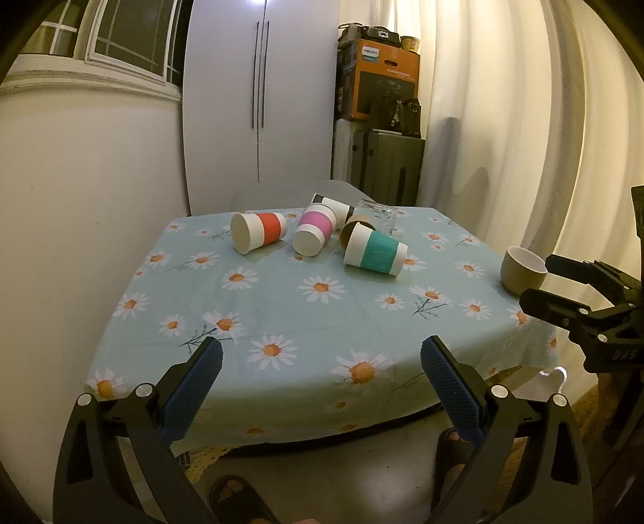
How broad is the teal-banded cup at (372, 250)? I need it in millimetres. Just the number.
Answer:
60
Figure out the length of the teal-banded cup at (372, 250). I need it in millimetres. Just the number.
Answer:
92
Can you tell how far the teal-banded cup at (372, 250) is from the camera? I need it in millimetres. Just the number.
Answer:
377
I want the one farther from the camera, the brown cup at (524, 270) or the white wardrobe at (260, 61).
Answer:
white wardrobe
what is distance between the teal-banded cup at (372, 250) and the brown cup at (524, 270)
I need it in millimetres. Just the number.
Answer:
279
